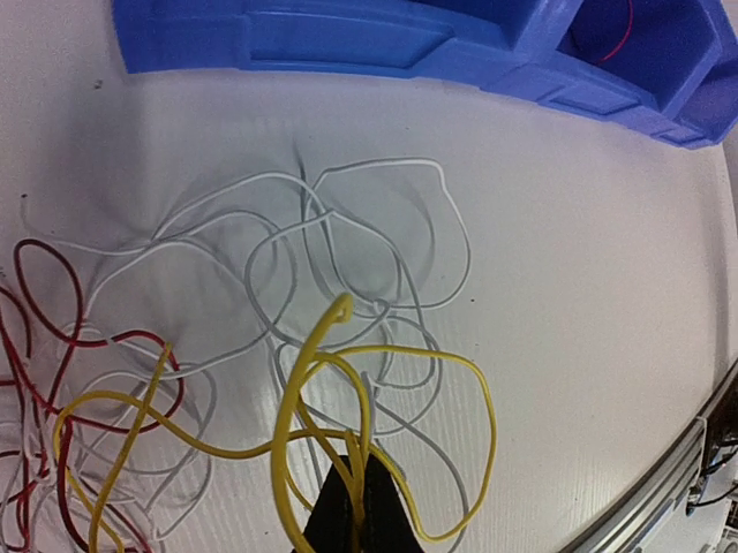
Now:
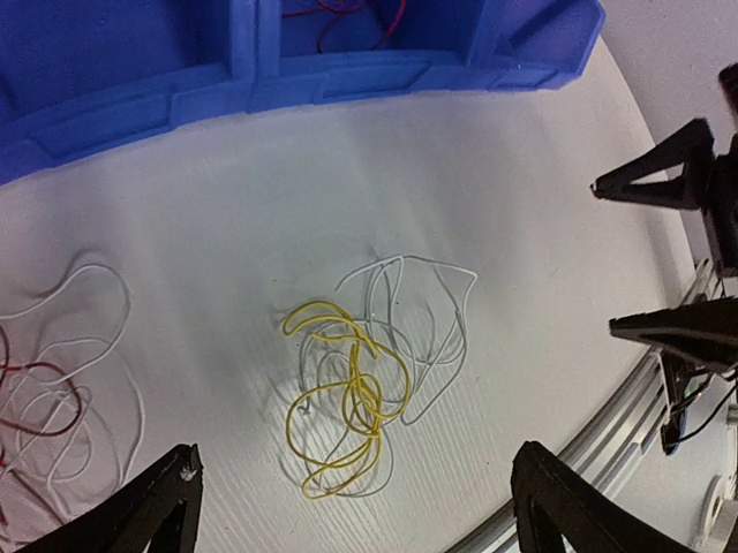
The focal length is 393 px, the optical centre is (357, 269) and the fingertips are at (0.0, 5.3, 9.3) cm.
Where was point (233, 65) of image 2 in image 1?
[522, 35]
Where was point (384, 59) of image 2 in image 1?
[613, 84]
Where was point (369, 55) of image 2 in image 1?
[605, 76]
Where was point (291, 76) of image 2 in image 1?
[550, 70]
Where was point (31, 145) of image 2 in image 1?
[241, 28]
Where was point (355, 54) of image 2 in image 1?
[597, 70]
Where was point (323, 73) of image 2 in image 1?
[574, 79]
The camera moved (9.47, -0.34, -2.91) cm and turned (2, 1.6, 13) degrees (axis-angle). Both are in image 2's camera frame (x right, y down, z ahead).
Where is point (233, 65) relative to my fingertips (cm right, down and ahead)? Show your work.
Same point in image 1: (522, 35)
Lens distortion: too large to triangulate
Estimated depth: about 15.7 cm
Right of the camera: about -5.7 cm
Down from the camera: about -9.4 cm
Offset = (right, down, depth) - fingertips = (-5.7, -9.4, 15.7) - (0.0, 5.3, 9.3) = (-5.7, -14.7, 6.4) cm
Between the fingers? no
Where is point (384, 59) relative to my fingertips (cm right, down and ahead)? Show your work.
Same point in image 1: (613, 84)
Lens distortion: too large to triangulate
Estimated depth: about 20.4 cm
Right of the camera: about 1.6 cm
Down from the camera: about -12.1 cm
Offset = (right, down, depth) - fingertips = (1.6, -12.1, 20.4) - (0.0, 5.3, 9.3) = (1.6, -17.4, 11.1) cm
Between the fingers? no
